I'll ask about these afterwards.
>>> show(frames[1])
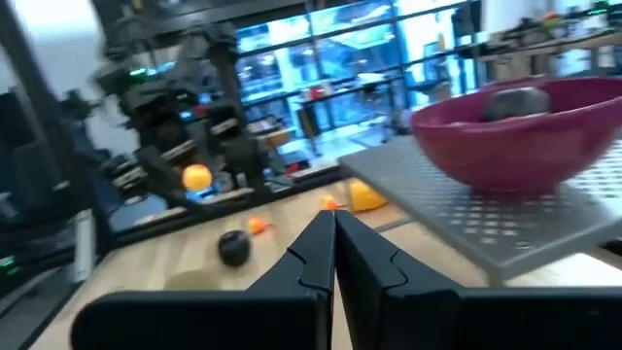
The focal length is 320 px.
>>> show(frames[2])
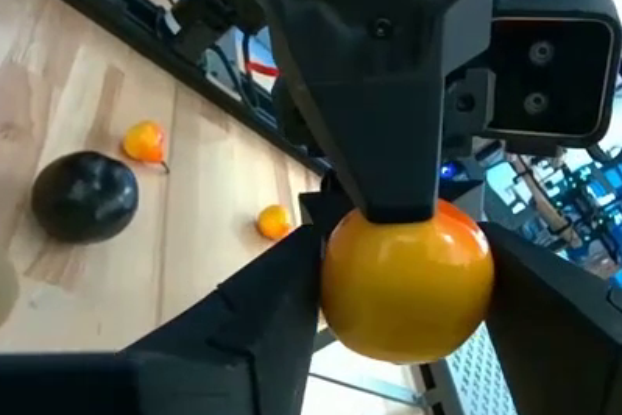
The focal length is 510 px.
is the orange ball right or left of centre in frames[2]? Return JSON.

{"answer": "right"}

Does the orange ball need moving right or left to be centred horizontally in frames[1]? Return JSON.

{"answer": "right"}

